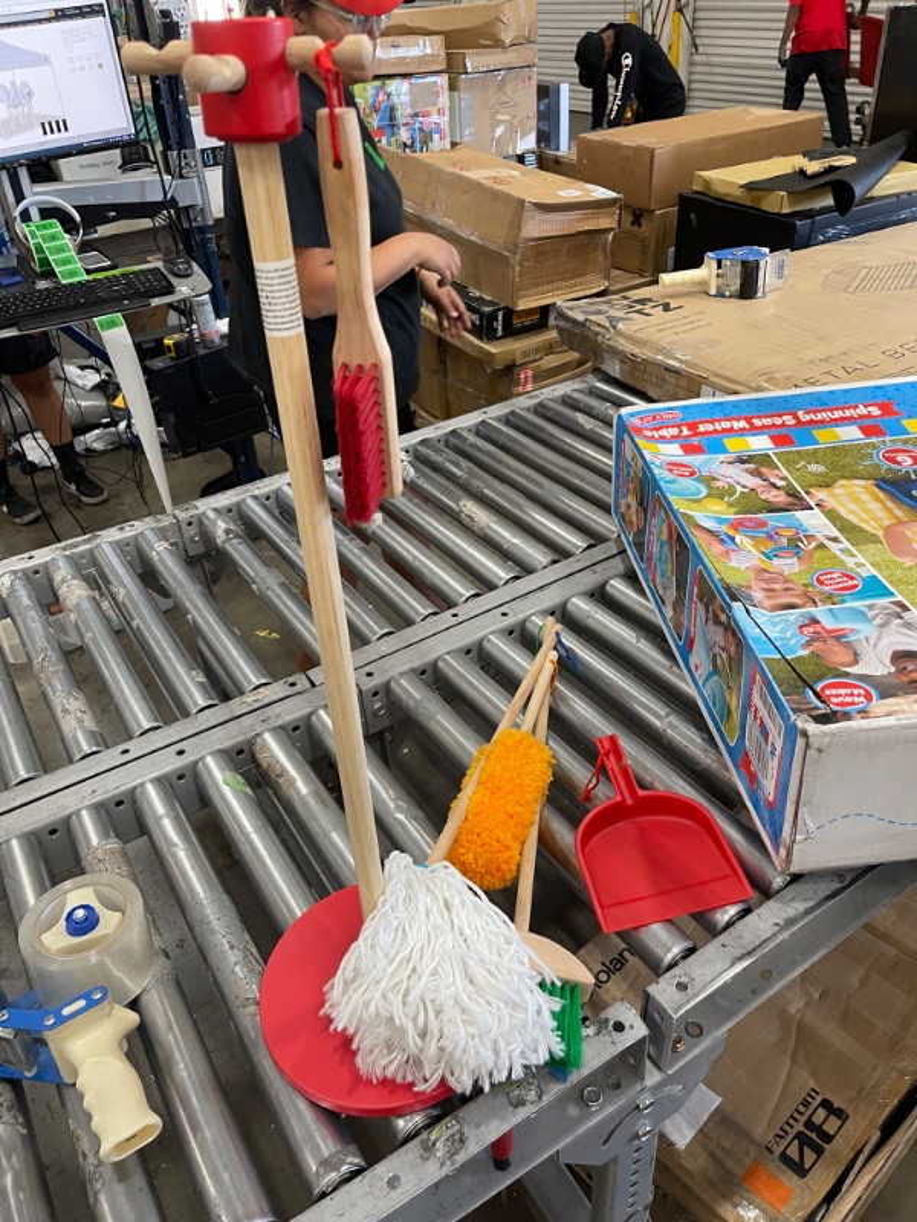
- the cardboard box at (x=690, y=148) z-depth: 110.9 inches
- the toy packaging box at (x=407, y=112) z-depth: 133.6 inches
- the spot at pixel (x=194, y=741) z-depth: 58.2 inches
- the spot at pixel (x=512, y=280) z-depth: 102.3 inches
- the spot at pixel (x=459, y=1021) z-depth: 43.5 inches
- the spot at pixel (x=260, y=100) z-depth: 39.0 inches
